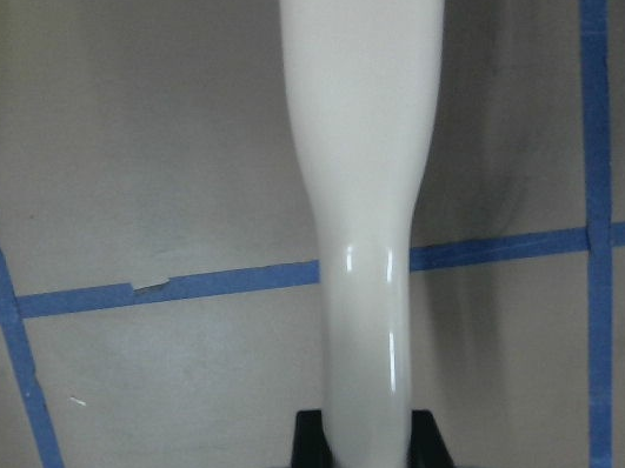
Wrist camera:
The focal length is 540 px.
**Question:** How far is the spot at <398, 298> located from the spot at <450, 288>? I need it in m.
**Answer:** Estimated: 0.092 m.

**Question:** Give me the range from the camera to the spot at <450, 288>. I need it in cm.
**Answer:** It's 22.1 cm away.

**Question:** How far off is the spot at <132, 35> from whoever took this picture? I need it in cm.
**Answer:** 20.3 cm.

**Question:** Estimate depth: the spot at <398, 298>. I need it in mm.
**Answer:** 136 mm.

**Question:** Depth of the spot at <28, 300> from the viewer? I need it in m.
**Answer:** Close to 0.229 m.

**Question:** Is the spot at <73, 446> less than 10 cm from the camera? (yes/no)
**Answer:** No

